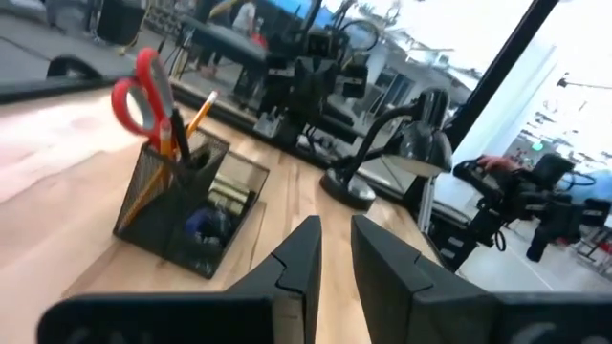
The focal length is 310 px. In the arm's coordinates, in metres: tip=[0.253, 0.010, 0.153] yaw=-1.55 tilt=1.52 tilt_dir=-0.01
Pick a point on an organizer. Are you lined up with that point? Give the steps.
Organizer: pixel (151, 227)
Where the gripper would land if lowered vertically: below the image
Offset right in the image: about -0.089 m
Offset up in the image: about 0.128 m
Image right, in the arm's axes = (cos(yaw), sin(yaw)) = (cos(-1.55), sin(-1.55)) = (0.021, -1.000)
Image up, in the arm's axes = (-sin(yaw), cos(yaw)) = (1.000, 0.021)
Move = offset right * image right + offset up * image up = -0.089 * (0.021, -1.000) + 0.128 * (1.000, 0.021) = (0.126, 0.092) m
New position = tip + move = (0.253, 0.010) + (0.126, 0.092) = (0.379, 0.102) m
Distance to move = sqrt(0.126^2 + 0.092^2) = 0.156 m
Lined up (within 0.02 m)? 0.156 >= 0.02, so no
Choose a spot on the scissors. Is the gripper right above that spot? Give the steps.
Scissors: pixel (145, 86)
Where the gripper would land if lowered vertically: below the image
Offset right in the image: about -0.131 m
Offset up in the image: about 0.143 m
Image right, in the arm's axes = (cos(yaw), sin(yaw)) = (cos(-1.55), sin(-1.55)) = (0.021, -1.000)
Image up, in the arm's axes = (-sin(yaw), cos(yaw)) = (1.000, 0.021)
Move = offset right * image right + offset up * image up = -0.131 * (0.021, -1.000) + 0.143 * (1.000, 0.021) = (0.140, 0.134) m
New position = tip + move = (0.253, 0.010) + (0.140, 0.134) = (0.393, 0.144) m
Distance to move = sqrt(0.140^2 + 0.134^2) = 0.194 m
Lined up (within 0.02 m)? 0.194 >= 0.02, so no
